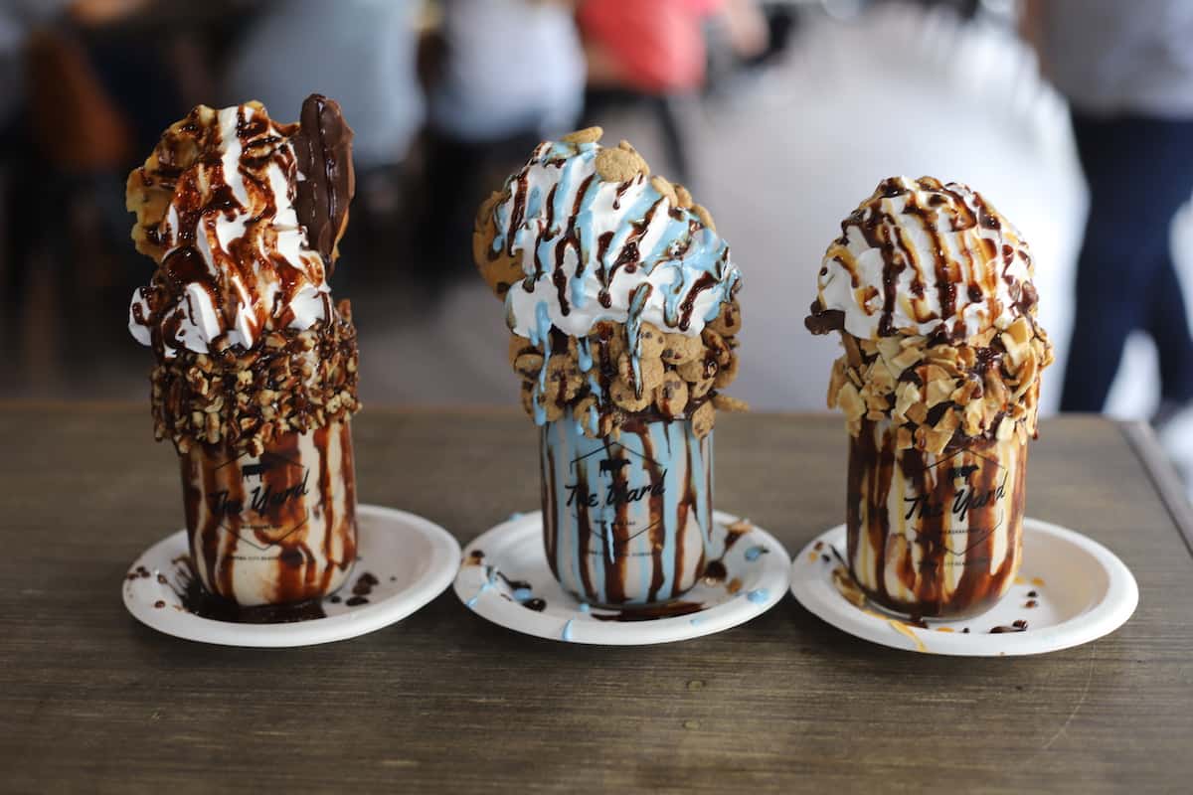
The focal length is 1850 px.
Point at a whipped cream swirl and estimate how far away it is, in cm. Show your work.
Position in the image: (229, 238)
Opposite edges: (217, 346), (244, 105)
Apparent size = sqrt((244 - 217)^2 + (346 - 105)^2) = 243 px
Actual size ≈ 11.3 cm
Distance from the camera = focal length * actual size / apparent size = 1850 * 11.3 / 243 = 86.0 cm
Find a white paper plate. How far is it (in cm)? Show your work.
Position in the image: (1044, 580)
Opposite edges: (800, 602), (1137, 595)
Apparent size = sqrt((1137 - 800)^2 + (602 - 595)^2) = 337 px
Actual size ≈ 16.4 cm
Distance from the camera = focal length * actual size / apparent size = 1850 * 16.4 / 337 = 90.0 cm
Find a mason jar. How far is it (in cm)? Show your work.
Position in the image: (935, 522)
Opposite edges: (851, 465), (1013, 577)
Apparent size = sqrt((1013 - 851)^2 + (577 - 465)^2) = 197 px
Actual size ≈ 9.3 cm
Distance from the camera = focal length * actual size / apparent size = 1850 * 9.3 / 197 = 87.3 cm
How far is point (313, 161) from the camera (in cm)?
87.4
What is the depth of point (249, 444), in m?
0.874
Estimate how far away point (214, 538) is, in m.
0.901
